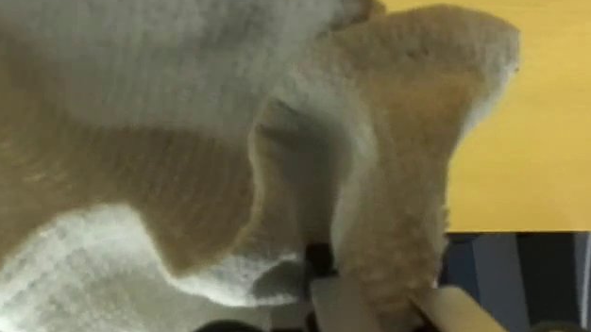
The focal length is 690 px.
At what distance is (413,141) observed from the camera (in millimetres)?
135

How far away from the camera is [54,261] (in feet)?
0.548

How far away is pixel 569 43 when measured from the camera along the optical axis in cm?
36.7

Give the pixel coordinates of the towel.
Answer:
(72, 40)

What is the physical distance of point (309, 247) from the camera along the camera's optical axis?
0.153 m

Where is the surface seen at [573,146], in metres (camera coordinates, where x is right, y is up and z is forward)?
(0.187, 0.013, 0.492)

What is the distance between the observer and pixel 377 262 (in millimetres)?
134

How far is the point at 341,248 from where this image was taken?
0.142 metres

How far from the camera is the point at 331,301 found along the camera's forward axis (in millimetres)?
127

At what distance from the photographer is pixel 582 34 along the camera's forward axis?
1.184 ft
